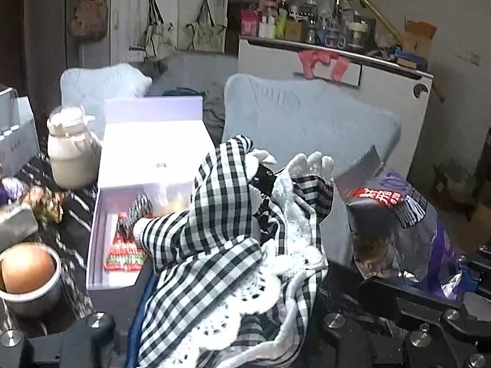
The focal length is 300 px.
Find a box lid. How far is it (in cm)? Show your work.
Location: (155, 140)
Edges: (103, 144), (210, 138)
Apparent size = sqrt((210 - 103)**2 + (144 - 138)**2) = 107 px
True size ~ 22.0 cm
Distance from the camera = focal length * true size / apparent size = 300 * 22.0 / 107 = 61.7 cm
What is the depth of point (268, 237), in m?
0.08
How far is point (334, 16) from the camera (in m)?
1.55
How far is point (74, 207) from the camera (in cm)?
51.2
